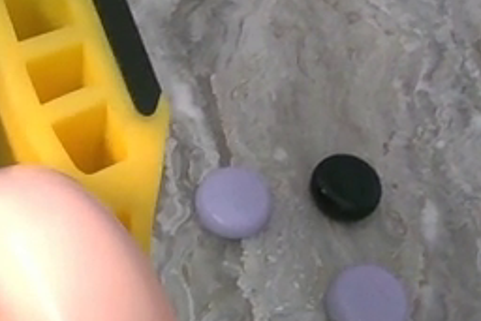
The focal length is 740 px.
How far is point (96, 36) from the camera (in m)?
0.130
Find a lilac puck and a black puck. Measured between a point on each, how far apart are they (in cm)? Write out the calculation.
Lilac puck: pixel (233, 201), depth ≈ 47.4 cm
Black puck: pixel (346, 184), depth ≈ 49.8 cm
Gap across the image ≈ 7.6 cm
Depth gap = 49.8 − 47.4 = 2.4 cm
Straight-line distance = √(gap across the image² + depth gap²) = √(7.6² + 2.4²) = 8.0 cm
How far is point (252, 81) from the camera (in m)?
0.572
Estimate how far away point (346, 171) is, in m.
0.506
